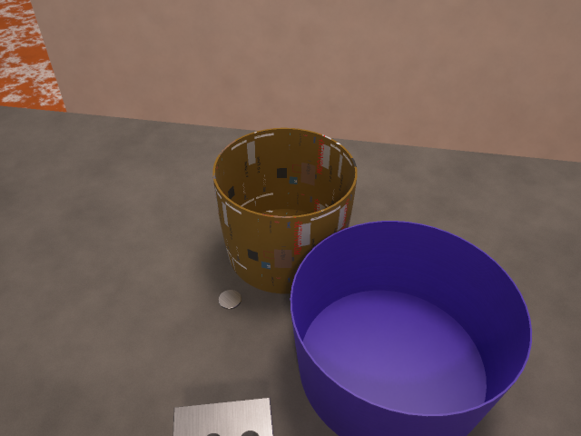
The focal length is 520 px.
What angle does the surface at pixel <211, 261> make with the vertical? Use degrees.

90 degrees

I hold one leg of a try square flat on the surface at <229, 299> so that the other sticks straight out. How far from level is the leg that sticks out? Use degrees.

90 degrees

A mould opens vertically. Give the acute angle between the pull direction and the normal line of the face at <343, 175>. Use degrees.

88 degrees

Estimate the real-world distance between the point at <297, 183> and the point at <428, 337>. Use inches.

6.9 in

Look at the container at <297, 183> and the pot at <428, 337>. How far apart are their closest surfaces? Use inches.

0.3 in

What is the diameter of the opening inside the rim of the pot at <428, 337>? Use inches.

5.8 in

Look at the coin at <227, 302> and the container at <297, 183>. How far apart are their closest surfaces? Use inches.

0.5 in

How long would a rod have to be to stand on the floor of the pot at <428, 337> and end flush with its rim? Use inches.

2.8 in

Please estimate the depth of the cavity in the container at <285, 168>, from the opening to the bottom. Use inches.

3.4 in

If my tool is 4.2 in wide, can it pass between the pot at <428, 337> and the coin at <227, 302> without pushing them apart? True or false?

false

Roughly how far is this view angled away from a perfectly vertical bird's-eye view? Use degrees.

46 degrees

